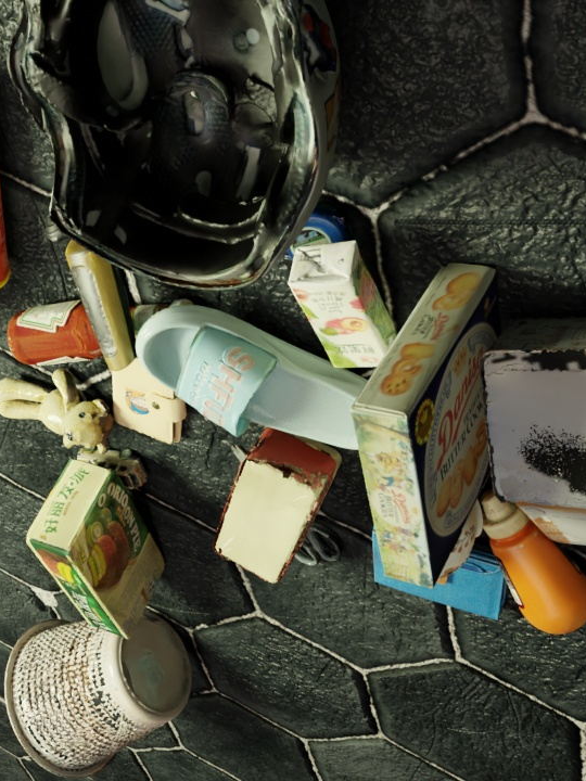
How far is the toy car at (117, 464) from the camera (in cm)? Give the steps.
Edge pixels: (80, 449), (144, 484)
Physical size across the line of sight ~ 8.6 cm
Size in the image = sqrt((144 - 80)**2 + (484 - 449)**2) = 73 px
Focal length ~ 1000 px
Distance = focal length * physical size / size in the image = 1000 * 8.6 / 73 = 117.8 cm
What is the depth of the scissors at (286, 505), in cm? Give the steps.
Edge pixels: (278, 431), (278, 580)
Physical size across the line of sight ~ 16.2 cm
Size in the image = 580 - 431 = 149 px
Distance = focal length * physical size / size in the image = 1000 * 16.2 / 149 = 108.7 cm
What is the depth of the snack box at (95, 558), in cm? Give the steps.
Edge pixels: (53, 487), (146, 607)
Physical size across the line of sight ~ 18.2 cm
Size in the image = sqrt((146 - 53)**2 + (607 - 487)**2) = 152 px
Distance = focal length * physical size / size in the image = 1000 * 18.2 / 152 = 119.7 cm
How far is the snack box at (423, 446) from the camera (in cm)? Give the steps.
Edge pixels: (445, 266), (425, 587)
Physical size across the line of sight ~ 25.0 cm
Size in the image = sqrt((445 - 425)**2 + (587 - 266)**2) = 322 px
Distance = focal length * physical size / size in the image = 1000 * 25.0 / 322 = 77.6 cm
